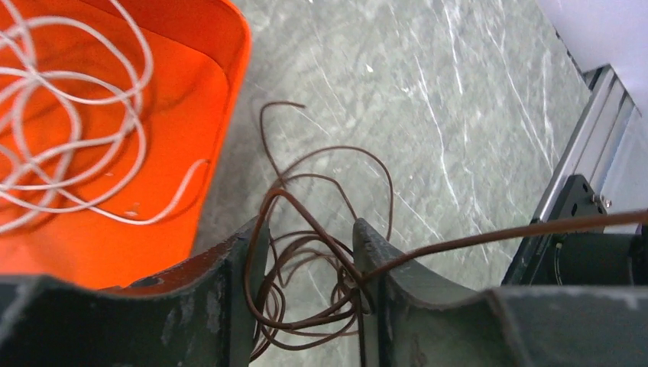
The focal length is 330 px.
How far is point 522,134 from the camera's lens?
326mm

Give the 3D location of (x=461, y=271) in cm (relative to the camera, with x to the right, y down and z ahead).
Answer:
(11.2, 7.0, 26.6)

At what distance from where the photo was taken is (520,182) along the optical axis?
0.314 meters

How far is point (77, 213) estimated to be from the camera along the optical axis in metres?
0.156

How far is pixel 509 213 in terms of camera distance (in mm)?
300

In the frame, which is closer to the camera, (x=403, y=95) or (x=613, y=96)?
(x=403, y=95)

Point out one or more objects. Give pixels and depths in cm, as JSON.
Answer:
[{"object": "orange tray", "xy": [221, 46], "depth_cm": 17.6}]

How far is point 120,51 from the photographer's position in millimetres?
173

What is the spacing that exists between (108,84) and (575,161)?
434mm

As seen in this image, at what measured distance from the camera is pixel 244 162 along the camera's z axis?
0.198 metres

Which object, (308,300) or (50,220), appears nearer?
(50,220)

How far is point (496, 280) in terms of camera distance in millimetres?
282

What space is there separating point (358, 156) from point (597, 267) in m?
0.224

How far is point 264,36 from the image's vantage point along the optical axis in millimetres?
214

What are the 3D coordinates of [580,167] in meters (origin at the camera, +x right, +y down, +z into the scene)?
(0.286, -0.020, 0.362)

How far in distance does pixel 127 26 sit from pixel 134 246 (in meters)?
0.117

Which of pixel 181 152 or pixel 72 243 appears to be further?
pixel 181 152

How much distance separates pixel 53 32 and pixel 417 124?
0.234 metres
